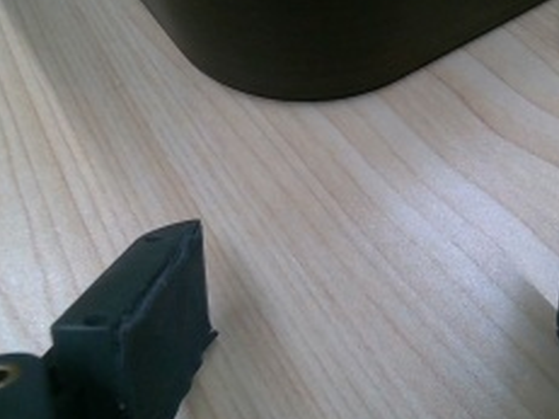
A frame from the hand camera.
**What's the camera depth reading for the spot at (415,357)? I need it in cm.**
Approximately 10 cm.

**Let me check the distance from the spot at (415,357) to the spot at (199,10). I need it in cm.**
Approximately 9 cm.

**How far do you reckon the spot at (519,267) is from the spot at (526,110)? I need it in cm.**
Approximately 4 cm.

**What's the camera's distance to the spot at (519,267)? I need it in cm.**
Approximately 10 cm.

**What depth would a depth sensor at the camera report for the spot at (526,110)? I need it in cm.**
Approximately 12 cm.

